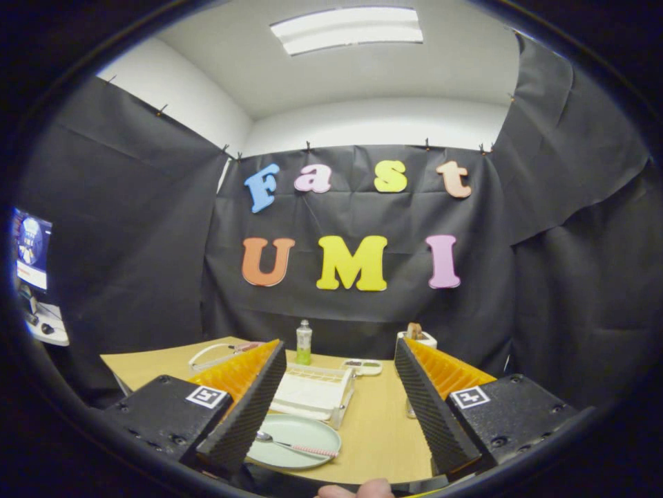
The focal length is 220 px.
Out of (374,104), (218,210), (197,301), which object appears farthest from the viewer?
(374,104)

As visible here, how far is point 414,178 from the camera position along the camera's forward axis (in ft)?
3.870

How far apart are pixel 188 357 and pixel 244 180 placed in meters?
1.255

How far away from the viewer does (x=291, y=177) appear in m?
1.321

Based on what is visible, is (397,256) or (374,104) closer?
(397,256)

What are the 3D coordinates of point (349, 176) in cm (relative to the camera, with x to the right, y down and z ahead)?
(10.3, -49.5, 125.2)

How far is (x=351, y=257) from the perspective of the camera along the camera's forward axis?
111.3cm

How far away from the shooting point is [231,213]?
1285mm

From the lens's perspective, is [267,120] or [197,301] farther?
[267,120]

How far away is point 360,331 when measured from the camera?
994 mm

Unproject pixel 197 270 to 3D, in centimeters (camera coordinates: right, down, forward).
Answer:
(-79.8, 13.6, 113.8)

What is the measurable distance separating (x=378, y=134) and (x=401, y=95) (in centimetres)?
87.8

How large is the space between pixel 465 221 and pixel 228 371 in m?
1.239

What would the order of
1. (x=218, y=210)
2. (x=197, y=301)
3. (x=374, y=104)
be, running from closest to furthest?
1. (x=197, y=301)
2. (x=218, y=210)
3. (x=374, y=104)

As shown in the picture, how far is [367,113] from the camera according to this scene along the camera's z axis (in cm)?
162.1

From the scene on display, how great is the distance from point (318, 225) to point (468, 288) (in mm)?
882

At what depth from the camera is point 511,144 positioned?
755mm

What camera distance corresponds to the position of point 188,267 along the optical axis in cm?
107.7

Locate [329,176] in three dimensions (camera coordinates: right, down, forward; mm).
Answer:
(-15, -496, 1272)

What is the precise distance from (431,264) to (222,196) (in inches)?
52.58

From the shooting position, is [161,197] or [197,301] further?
[197,301]

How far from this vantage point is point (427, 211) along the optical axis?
1.103 m

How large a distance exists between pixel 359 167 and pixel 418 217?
500 mm
